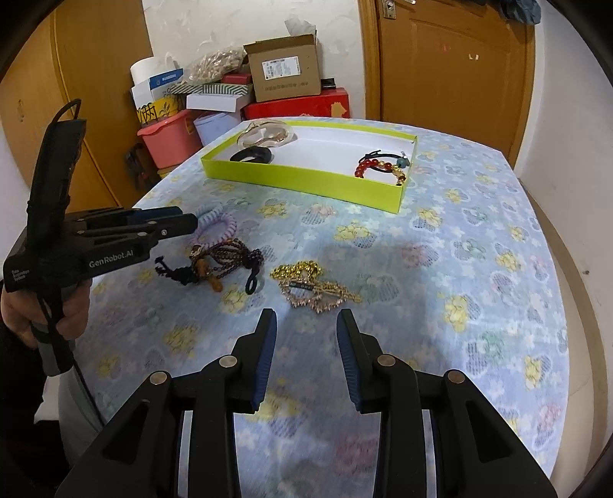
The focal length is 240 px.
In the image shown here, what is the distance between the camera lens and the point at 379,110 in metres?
0.848

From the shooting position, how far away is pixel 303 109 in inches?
29.61

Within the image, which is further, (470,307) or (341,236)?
(341,236)

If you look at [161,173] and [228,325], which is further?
[161,173]

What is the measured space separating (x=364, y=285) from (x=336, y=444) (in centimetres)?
11.4

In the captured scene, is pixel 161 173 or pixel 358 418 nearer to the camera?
pixel 358 418

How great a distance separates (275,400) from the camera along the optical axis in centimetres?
12.7

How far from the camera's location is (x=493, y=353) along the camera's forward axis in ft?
0.388

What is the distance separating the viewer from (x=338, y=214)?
22.9 centimetres

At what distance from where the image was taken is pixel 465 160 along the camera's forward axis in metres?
0.286

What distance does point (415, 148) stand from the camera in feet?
0.910

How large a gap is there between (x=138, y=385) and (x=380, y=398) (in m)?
0.180

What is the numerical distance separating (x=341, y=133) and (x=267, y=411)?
0.361 metres

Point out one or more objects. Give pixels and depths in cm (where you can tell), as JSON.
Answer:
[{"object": "lime-green tray", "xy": [306, 178], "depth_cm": 24.0}, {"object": "gold hair clip", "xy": [312, 289], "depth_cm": 16.7}, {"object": "dark bead bracelet", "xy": [226, 258]}]

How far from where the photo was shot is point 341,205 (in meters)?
0.237

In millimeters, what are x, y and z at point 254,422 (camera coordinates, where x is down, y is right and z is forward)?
(102, -31, 117)

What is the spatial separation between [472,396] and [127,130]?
1106 millimetres

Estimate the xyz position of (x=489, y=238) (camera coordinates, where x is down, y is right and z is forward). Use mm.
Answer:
(-19, 186, 185)
